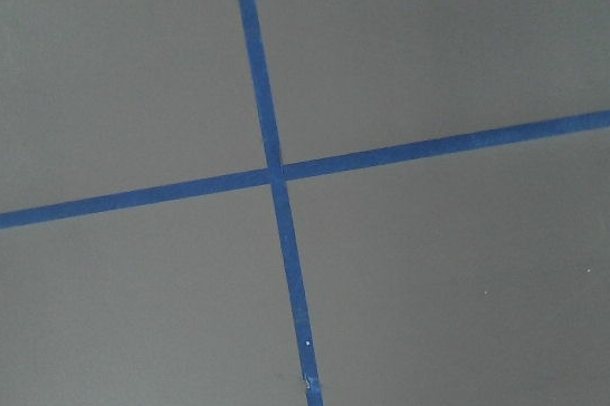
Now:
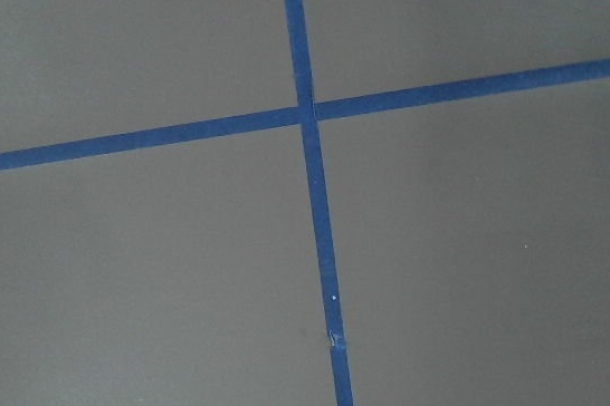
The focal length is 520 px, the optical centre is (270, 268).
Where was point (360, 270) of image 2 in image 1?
[330, 317]
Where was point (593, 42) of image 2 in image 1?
[538, 105]
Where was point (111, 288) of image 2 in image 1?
[97, 339]
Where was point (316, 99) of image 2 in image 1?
[284, 161]
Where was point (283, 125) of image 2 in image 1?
[254, 185]
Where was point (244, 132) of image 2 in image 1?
[218, 192]
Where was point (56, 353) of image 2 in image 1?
[46, 400]
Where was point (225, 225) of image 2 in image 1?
[202, 278]
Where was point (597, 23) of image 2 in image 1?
[541, 87]
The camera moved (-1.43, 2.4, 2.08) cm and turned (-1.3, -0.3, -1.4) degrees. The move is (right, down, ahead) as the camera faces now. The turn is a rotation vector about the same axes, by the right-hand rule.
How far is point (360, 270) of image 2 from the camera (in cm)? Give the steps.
In image 1: (330, 317)
Lens distortion: small
With the camera's turn undone = (330, 317) rotated by (1.3, 0.3, 1.4) degrees = (332, 307)
Shift in y = 307 − 270 = 37 px
Pixels from centre = 307 − 268 = 39 px
Depth = (focal length × move down − pixels from centre × move ahead) ÷ shift = (520 × 2.4 − 39 × 2.08) ÷ 37 = (1248 − 81.12) ÷ 37 = 1166.88 ÷ 37 = 31.5 cm
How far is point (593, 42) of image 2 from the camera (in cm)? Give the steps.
In image 1: (538, 105)
Lens distortion: small
With the camera's turn undone = (538, 105) rotated by (1.3, 0.3, 1.4) degrees = (548, 98)
Shift in y = 98 − 42 = 56 px
Pixels from centre = 98 − 268 = -170 px
Depth = (focal length × move down − pixels from centre × move ahead) ÷ shift = (520 × 2.4 − (-170) × 2.08) ÷ 56 = (1248 − (-353.6)) ÷ 56 = 1601.6 ÷ 56 = 28.6 cm
